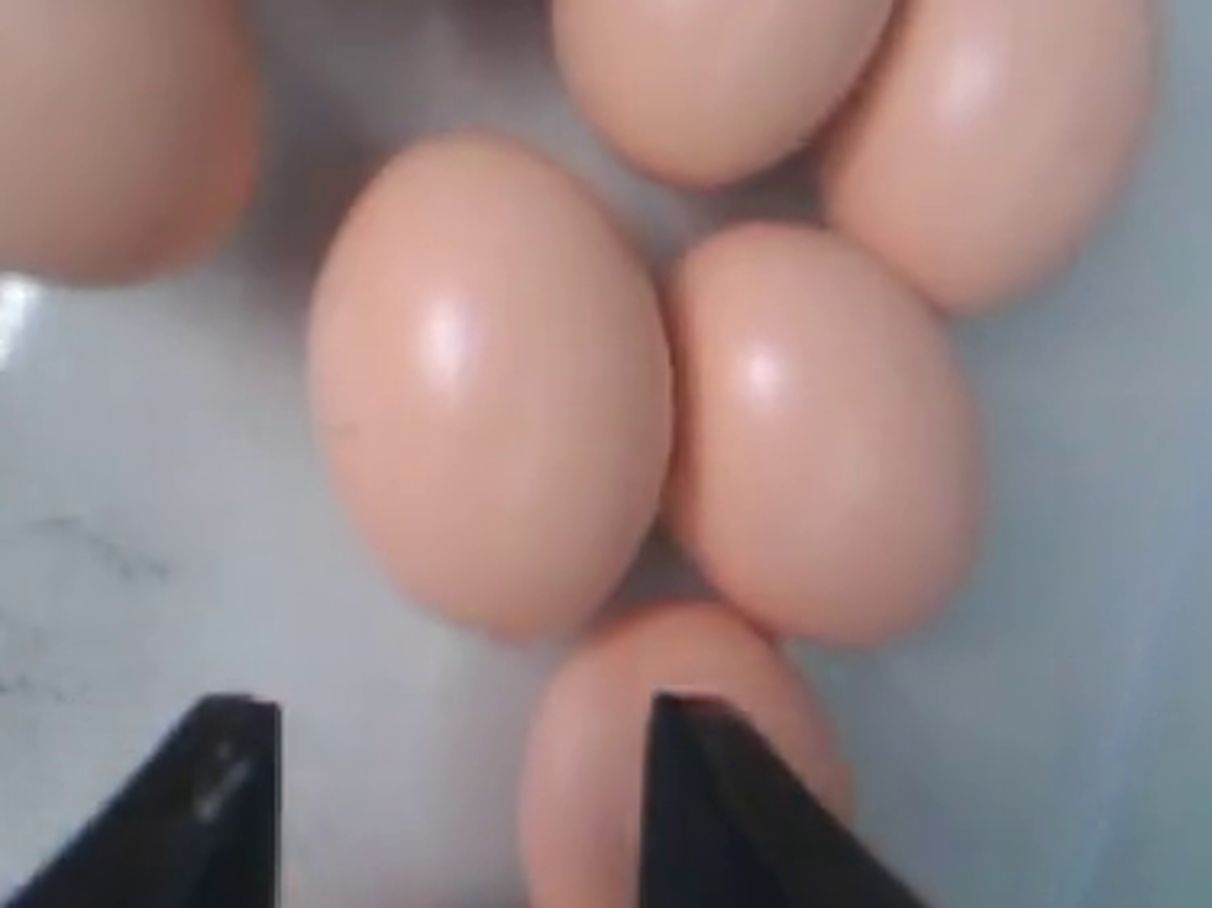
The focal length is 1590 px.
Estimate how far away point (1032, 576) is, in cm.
25.8
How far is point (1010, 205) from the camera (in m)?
0.20
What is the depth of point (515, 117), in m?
0.22
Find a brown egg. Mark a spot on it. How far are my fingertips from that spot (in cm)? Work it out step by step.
Where the fingertips would meet: at (473, 807), depth ≈ 12.0 cm
Brown egg: at (990, 137), depth ≈ 19.4 cm
Ahead = object depth − fingertip depth = 19.4 − 12.0 = 7.4 cm
Right of the fingertips ≈ 6.3 cm
Down from the fingertips ≈ -6.2 cm
Total distance = √(ahead² + right² + down²) = √(7.4² + 6.3² + (-6.2)²) = 11.5 cm
